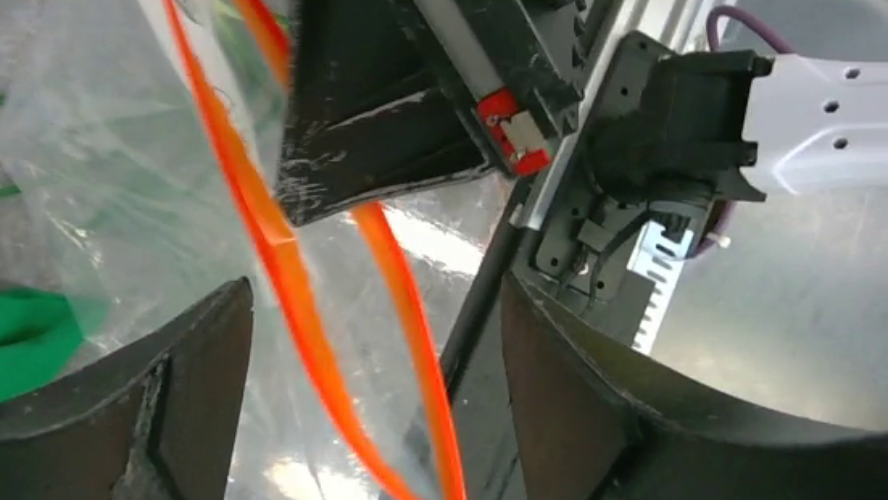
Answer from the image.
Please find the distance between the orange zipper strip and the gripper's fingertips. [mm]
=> around 42mm
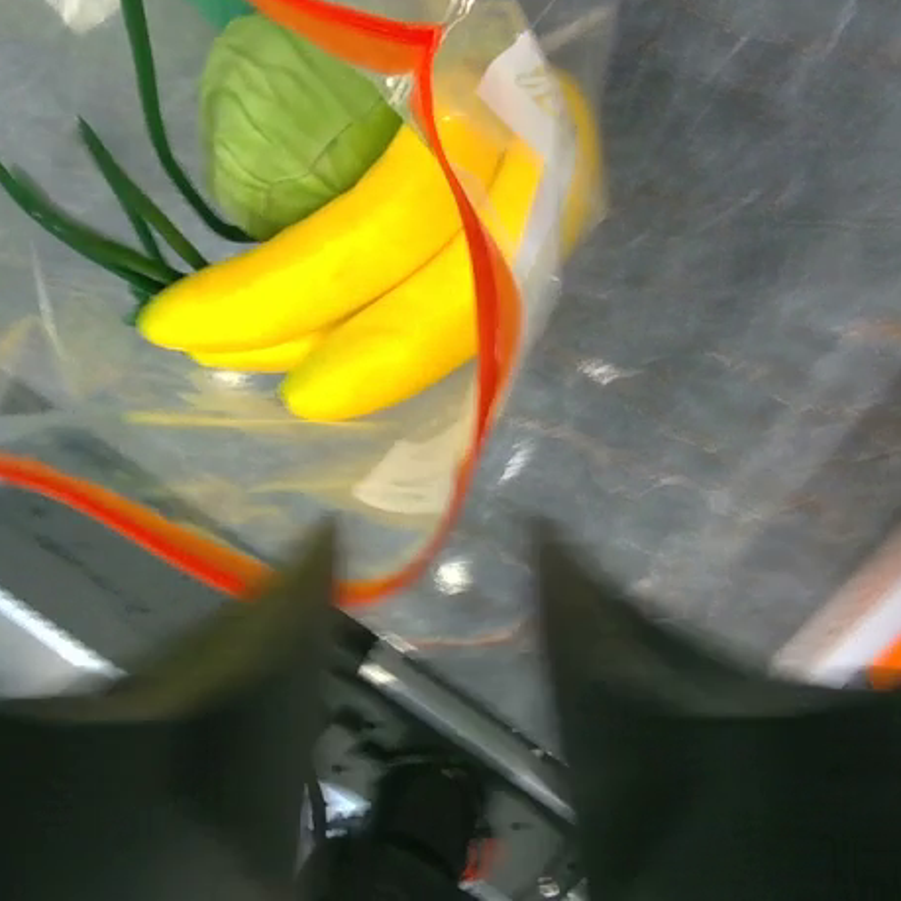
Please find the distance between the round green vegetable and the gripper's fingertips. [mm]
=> around 179mm
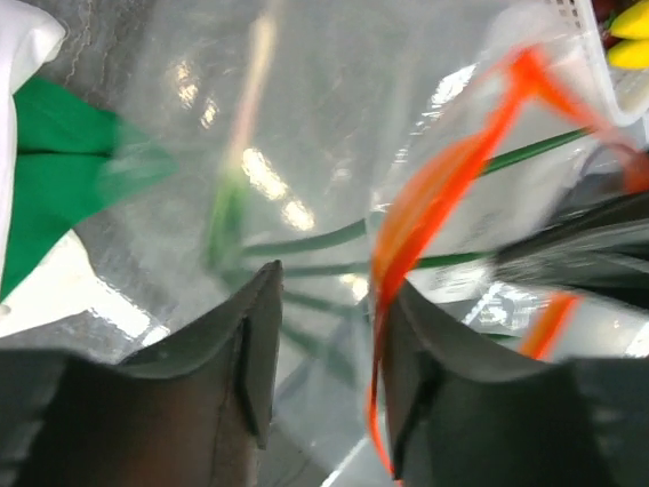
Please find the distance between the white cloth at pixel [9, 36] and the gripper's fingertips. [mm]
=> around 194mm
